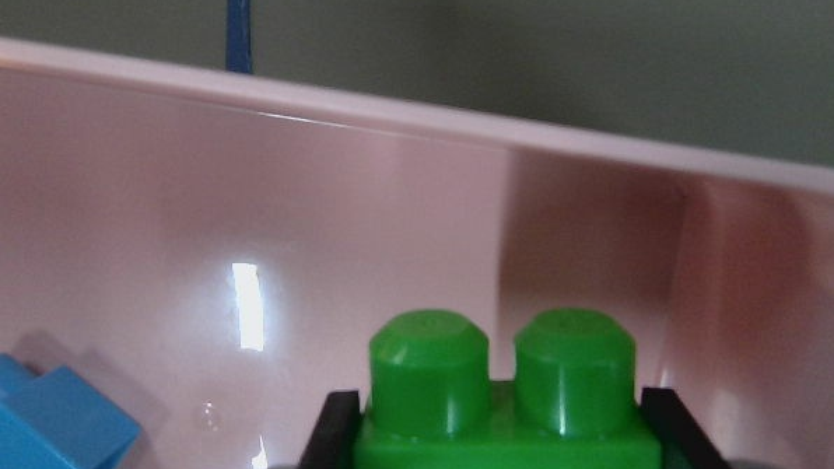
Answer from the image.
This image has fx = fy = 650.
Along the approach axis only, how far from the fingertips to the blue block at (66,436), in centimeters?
Estimated 5.2cm.

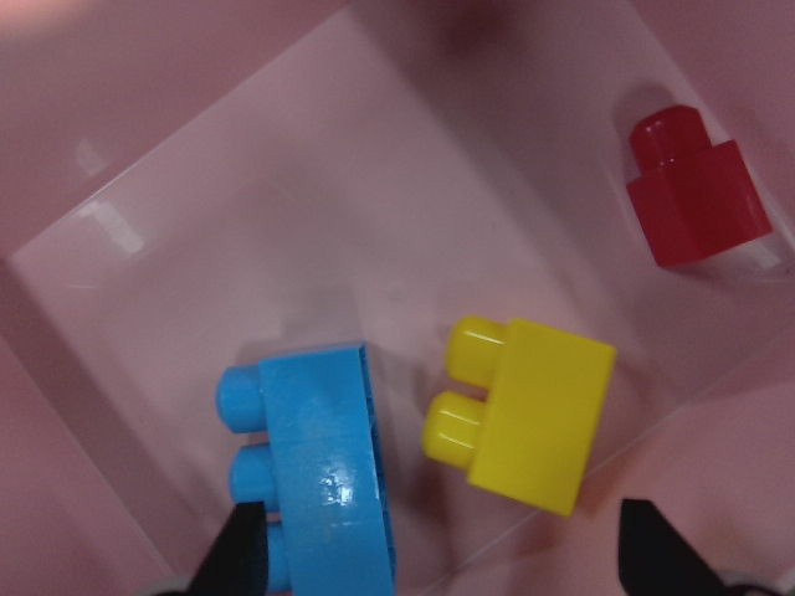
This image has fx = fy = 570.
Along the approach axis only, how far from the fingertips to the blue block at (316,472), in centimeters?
Estimated 4.9cm.

